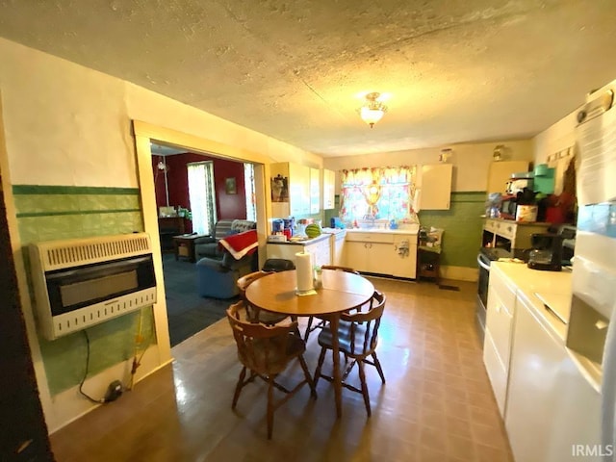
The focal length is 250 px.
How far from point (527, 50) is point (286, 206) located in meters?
2.81

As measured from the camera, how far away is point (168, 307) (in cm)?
336

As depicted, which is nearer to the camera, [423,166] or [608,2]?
[608,2]

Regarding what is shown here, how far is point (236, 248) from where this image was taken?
11.1 feet

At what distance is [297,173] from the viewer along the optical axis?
3811 millimetres

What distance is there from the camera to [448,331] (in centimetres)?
269

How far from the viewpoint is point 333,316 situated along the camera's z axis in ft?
5.24

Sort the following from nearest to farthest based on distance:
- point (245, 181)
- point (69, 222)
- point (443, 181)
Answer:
point (69, 222) < point (443, 181) < point (245, 181)

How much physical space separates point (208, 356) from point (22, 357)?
1.49 meters

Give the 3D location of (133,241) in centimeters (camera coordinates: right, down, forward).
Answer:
(-128, 7, 184)

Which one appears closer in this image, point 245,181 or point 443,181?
point 443,181

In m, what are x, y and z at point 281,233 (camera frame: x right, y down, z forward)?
(-0.40, 0.04, 3.77)

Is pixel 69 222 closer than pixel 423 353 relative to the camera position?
Yes

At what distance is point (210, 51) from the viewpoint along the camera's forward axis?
150 centimetres

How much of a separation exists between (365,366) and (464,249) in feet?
10.5

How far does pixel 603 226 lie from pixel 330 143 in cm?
365

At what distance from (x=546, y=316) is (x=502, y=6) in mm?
1416

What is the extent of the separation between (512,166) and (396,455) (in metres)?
4.13

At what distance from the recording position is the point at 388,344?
8.17 ft

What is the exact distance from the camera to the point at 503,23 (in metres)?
1.28

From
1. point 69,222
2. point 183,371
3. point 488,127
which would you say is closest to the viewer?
point 69,222

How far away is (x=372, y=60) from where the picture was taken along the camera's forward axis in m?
1.62

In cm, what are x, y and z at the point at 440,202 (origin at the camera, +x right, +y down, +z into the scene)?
(227, -49, 430)
